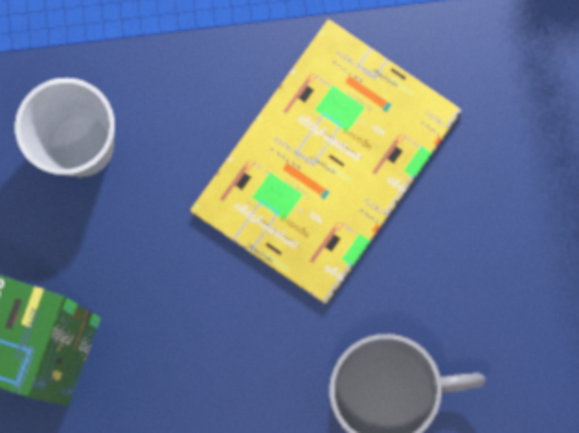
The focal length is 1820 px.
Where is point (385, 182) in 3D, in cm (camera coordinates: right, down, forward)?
(7.7, -2.7, 146.8)

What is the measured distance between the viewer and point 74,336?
1.384 metres

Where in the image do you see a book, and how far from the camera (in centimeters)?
[326,162], 147.2 centimeters

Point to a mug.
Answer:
(390, 389)

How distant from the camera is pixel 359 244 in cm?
146.2

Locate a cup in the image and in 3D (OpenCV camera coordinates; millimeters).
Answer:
(67, 127), at (-179, -72, 1492)

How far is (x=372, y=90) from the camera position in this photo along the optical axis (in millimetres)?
1479

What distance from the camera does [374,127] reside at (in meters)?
1.475

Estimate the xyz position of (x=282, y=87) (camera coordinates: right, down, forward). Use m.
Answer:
(-0.006, -0.105, 1.482)

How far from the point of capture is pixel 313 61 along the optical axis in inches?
58.43

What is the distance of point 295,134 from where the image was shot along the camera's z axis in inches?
58.11

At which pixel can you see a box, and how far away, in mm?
(15,338), 1290 mm

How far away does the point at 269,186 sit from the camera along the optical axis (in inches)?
57.91

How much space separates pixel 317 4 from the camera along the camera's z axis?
235.3 centimetres
